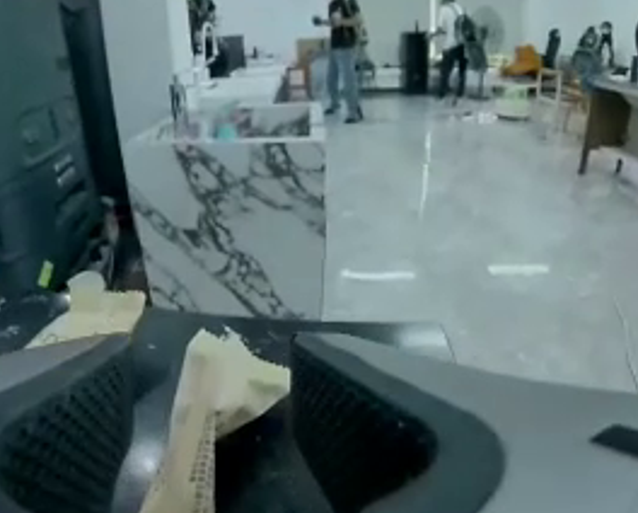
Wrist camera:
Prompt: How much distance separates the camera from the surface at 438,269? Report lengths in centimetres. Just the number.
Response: 191.4

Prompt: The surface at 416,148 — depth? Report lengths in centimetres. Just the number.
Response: 342.0

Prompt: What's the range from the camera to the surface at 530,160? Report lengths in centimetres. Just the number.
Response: 322.8

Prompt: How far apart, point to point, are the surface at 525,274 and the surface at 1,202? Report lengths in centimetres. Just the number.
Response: 215.4

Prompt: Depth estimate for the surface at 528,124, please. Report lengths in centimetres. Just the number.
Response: 423.8

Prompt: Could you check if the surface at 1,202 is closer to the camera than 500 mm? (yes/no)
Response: No.

